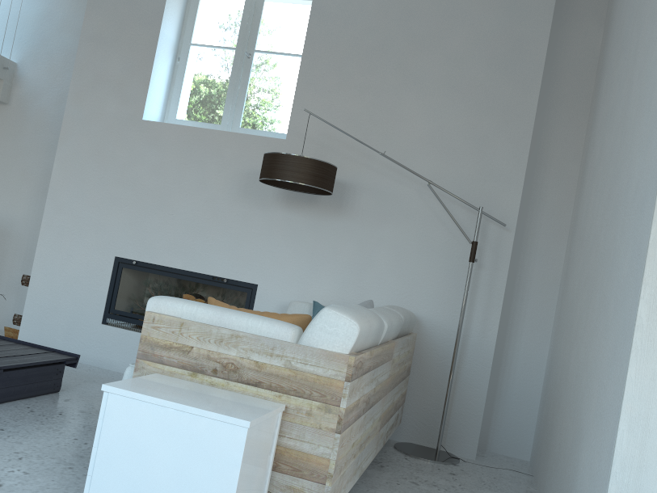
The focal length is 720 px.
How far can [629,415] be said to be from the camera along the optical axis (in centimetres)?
218

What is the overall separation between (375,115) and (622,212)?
232 centimetres

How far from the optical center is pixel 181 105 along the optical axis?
549 cm

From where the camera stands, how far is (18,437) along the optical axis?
3123 millimetres

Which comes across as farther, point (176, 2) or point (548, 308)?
point (176, 2)

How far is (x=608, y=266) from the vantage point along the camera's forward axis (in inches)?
115

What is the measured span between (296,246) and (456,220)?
3.53 feet

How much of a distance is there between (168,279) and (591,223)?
2.86 meters

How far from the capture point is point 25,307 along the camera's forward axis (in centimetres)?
529

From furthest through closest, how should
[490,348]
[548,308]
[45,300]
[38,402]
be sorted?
1. [45,300]
2. [548,308]
3. [490,348]
4. [38,402]

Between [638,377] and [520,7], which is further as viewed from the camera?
[520,7]

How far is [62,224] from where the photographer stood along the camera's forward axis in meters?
5.28

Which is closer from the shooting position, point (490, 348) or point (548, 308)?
point (490, 348)

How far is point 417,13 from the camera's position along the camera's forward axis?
15.8ft

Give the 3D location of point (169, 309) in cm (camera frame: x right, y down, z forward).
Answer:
(-59, 23, 265)

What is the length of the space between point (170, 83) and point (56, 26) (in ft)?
4.48

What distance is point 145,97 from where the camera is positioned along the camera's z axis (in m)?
5.21

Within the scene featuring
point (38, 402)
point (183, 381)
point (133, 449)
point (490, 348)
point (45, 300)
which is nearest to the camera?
point (133, 449)

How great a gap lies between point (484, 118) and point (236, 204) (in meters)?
1.76

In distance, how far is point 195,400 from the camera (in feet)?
7.39

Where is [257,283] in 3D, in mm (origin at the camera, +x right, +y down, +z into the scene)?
(-489, 252, 4910)

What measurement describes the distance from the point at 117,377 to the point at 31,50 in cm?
306

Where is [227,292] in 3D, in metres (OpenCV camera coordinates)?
(-0.70, 0.32, 4.97)
